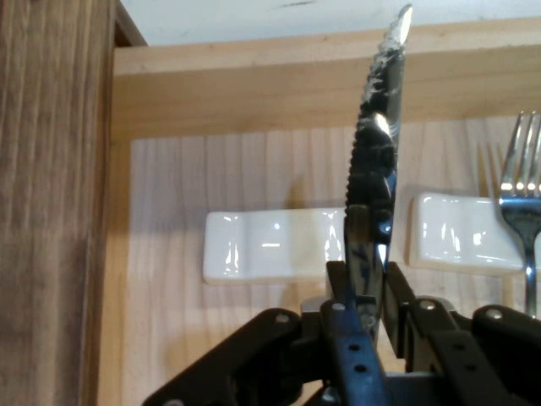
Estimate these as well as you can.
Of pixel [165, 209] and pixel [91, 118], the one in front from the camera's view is pixel [91, 118].
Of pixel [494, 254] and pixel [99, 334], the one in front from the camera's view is pixel [99, 334].
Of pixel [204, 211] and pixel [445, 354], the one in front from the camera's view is pixel [445, 354].
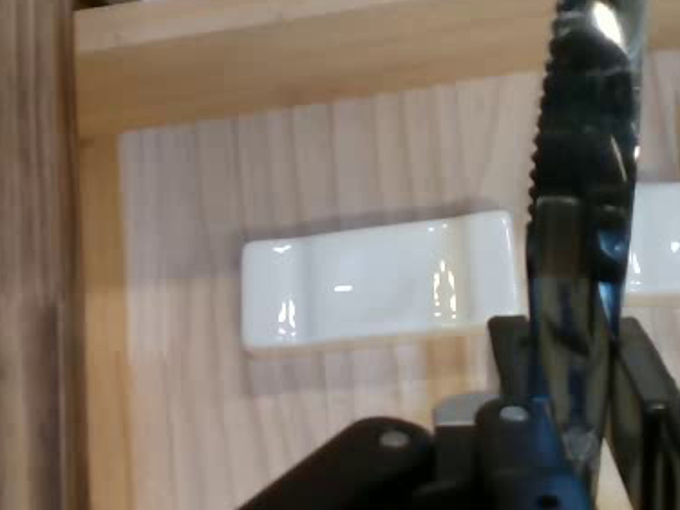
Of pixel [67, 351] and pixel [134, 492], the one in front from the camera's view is pixel [67, 351].
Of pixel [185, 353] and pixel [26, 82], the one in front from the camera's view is pixel [26, 82].
